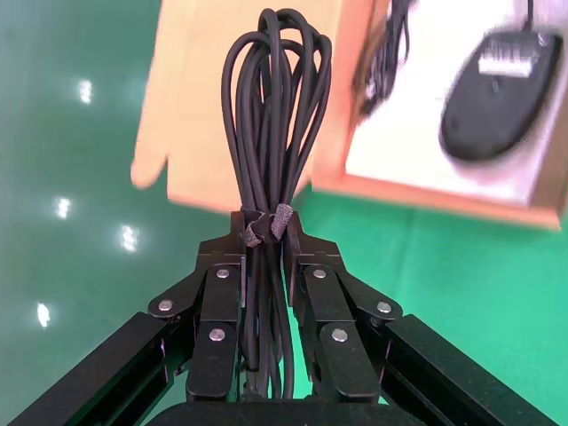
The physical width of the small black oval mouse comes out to 6.3 cm.
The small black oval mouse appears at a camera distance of 30.0 cm.
